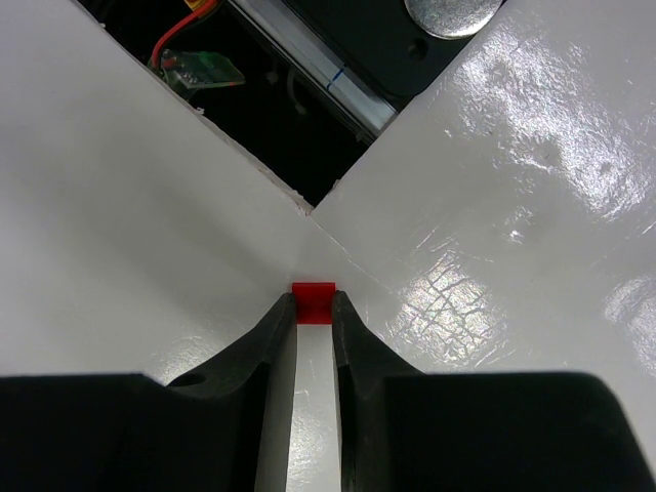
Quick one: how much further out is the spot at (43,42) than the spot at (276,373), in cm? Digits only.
4.3
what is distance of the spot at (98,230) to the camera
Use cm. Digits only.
14.7
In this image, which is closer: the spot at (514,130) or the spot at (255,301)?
spot at (514,130)
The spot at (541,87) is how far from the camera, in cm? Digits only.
12.9
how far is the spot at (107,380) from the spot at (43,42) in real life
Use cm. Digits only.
14.2
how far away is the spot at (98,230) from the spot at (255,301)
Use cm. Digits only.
6.3
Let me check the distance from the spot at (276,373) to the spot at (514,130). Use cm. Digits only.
10.9
